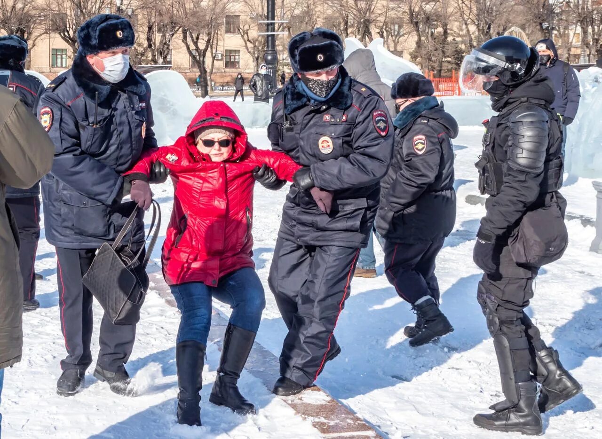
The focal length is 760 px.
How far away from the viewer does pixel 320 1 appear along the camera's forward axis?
143 ft

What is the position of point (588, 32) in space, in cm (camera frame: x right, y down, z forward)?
(1669, -1089, 4416)

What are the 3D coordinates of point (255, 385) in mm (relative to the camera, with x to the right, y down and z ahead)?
(-244, 881, 4035)

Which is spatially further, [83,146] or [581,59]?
[581,59]

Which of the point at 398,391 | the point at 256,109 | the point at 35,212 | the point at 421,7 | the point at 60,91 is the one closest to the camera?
the point at 60,91

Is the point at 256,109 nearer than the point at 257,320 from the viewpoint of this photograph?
No

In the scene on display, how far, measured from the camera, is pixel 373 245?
7438 mm

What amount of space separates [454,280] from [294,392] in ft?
10.1

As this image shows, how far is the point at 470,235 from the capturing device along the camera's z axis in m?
8.31

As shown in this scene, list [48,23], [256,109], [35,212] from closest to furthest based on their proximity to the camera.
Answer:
[35,212], [256,109], [48,23]

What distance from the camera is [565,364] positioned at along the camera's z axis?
15.9 ft

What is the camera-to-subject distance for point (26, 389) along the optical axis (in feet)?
12.8

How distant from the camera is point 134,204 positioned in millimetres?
3910

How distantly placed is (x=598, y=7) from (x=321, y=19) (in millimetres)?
15702

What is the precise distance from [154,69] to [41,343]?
56.1ft

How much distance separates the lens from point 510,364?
3.90 m

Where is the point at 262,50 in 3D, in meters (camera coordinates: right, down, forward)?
(-2.45, -10.68, 48.00)

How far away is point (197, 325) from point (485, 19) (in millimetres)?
38098

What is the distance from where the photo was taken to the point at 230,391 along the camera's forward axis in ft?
12.0

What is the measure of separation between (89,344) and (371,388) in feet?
5.29

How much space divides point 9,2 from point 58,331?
1315 inches

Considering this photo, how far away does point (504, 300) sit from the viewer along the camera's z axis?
13.0ft

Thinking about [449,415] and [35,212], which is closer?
[449,415]
